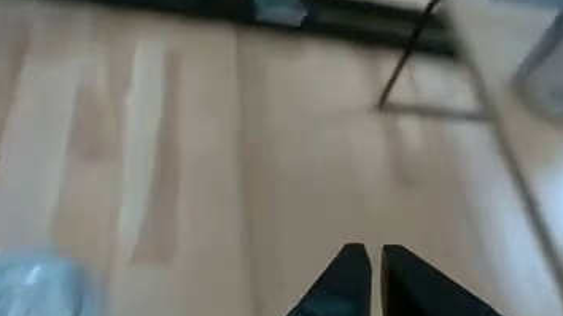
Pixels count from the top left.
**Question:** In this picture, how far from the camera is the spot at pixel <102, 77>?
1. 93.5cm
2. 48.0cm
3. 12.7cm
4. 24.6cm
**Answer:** 2

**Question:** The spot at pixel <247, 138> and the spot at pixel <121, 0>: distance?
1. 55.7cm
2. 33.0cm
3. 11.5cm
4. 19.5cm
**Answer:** 4

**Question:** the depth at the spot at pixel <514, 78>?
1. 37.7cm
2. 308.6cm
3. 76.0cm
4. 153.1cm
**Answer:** 1

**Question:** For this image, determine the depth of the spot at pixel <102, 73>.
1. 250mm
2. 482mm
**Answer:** 2

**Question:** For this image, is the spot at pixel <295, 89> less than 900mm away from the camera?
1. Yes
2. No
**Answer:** 1

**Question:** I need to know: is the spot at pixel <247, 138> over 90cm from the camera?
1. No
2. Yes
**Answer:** 1

